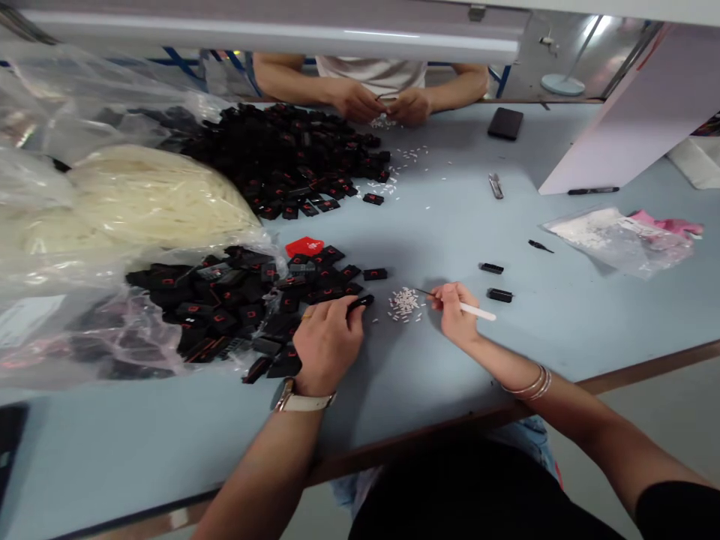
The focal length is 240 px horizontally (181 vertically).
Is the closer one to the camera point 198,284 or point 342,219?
point 198,284

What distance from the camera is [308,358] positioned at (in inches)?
12.75

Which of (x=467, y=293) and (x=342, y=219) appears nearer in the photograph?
(x=467, y=293)

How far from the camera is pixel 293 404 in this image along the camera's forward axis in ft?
0.967

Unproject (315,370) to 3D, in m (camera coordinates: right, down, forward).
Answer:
(-0.045, 0.151, 0.311)

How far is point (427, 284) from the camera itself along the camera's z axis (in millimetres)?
388

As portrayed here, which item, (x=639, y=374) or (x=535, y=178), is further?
(x=535, y=178)

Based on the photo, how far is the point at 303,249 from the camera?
1.553 ft

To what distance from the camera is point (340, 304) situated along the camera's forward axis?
0.330m

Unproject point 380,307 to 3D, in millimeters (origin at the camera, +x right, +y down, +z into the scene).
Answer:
(33, 77, 392)

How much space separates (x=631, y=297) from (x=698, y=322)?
14.4 cm

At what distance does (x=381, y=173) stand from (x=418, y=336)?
17.11 inches

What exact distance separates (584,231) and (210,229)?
65.9cm

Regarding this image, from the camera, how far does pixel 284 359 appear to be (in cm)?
37.3

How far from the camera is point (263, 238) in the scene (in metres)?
0.450

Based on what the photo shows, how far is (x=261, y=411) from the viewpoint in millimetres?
341

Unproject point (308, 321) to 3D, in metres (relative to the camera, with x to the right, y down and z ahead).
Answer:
(-0.056, 0.082, 0.332)

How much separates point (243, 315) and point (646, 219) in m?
0.780

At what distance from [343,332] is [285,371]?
113mm

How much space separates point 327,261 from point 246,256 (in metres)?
0.107

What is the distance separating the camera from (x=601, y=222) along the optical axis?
14.07 inches
